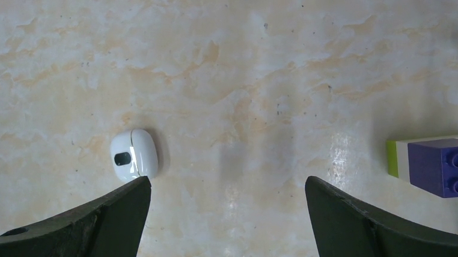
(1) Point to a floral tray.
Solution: No floral tray visible
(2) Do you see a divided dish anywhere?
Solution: No
